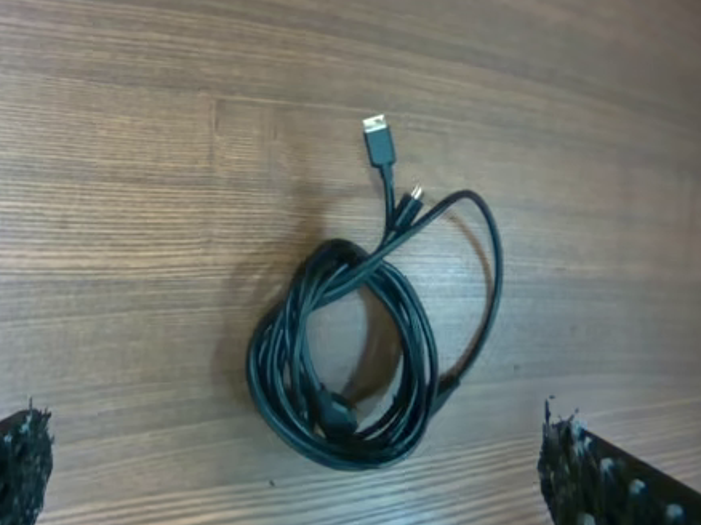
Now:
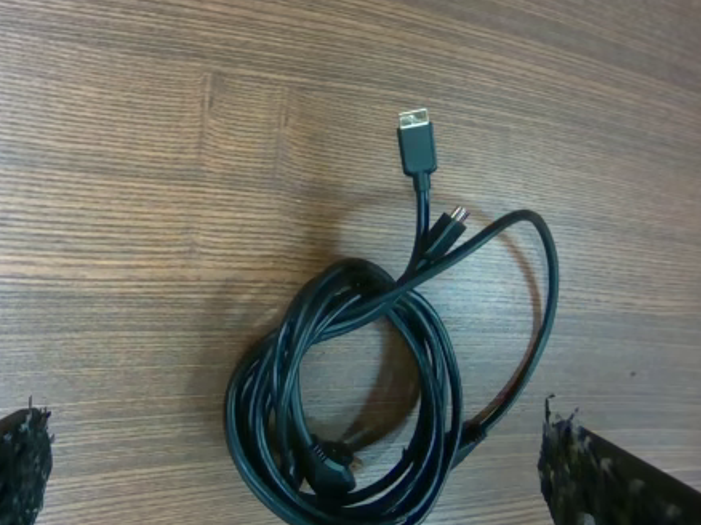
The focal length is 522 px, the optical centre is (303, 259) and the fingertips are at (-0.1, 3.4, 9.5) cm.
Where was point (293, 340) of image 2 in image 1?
[299, 303]
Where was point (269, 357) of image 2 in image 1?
[280, 320]
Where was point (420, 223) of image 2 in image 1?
[387, 204]
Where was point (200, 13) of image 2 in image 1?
[203, 56]
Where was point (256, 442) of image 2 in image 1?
[276, 391]
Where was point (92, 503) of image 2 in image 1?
[143, 458]
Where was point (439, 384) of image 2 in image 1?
[416, 342]
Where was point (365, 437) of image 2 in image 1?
[360, 392]
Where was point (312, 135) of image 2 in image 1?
[296, 145]
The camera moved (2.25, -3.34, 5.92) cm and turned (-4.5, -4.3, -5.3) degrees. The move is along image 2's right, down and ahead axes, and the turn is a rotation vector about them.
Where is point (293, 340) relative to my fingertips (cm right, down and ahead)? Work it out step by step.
In image 1: (299, 303)
Lens distortion: small
Without the rotation = (299, 303) rotated by (4.5, 4.3, 5.3) degrees = (336, 263)
Parallax in y = 263 - 340 = -77 px
Pixels from centre = 263 - 259 = 4 px
Depth = (focal length * move down - pixels from centre * move ahead) / parallax = (522 * (-3.34) - 4 * 5.92) / (-77) = (-1743.48 - 23.68) / (-77) = -1767.16 / (-77) = 23.0 cm
Right of the camera = (x - centre x) * depth / focal length = (293 - 303) * 23.0 / 522 = -0.4 cm
Down from the camera = (y - centre y) * depth / focal length = (340 - 259) * 23.0 / 522 = 3.6 cm
Offset = (right, down, depth) - fingertips = (-0.4, 3.6, 23.0) - (-0.1, 3.4, 9.5) = (-0.3, 0.2, 13.5) cm
Between the fingers? no
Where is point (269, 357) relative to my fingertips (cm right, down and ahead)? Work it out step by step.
In image 1: (280, 320)
Lens distortion: small
Without the rotation = (280, 320) rotated by (4.5, 4.3, 5.3) degrees = (316, 278)
Parallax in y = 278 - 357 = -79 px
Pixels from centre = 278 - 259 = 19 px
Depth = (focal length * move down - pixels from centre * move ahead) / parallax = (522 * (-3.34) - 19 * 5.92) / (-79) = (-1743.48 - 112.48) / (-79) = -1855.96 / (-79) = 23.5 cm
Right of the camera = (x - centre x) * depth / focal length = (269 - 303) * 23.5 / 522 = -1.5 cm
Down from the camera = (y - centre y) * depth / focal length = (357 - 259) * 23.5 / 522 = 4.4 cm
Offset = (right, down, depth) - fingertips = (-1.5, 4.4, 23.5) - (-0.1, 3.4, 9.5) = (-1.4, 1.0, 14.0) cm
Between the fingers? no
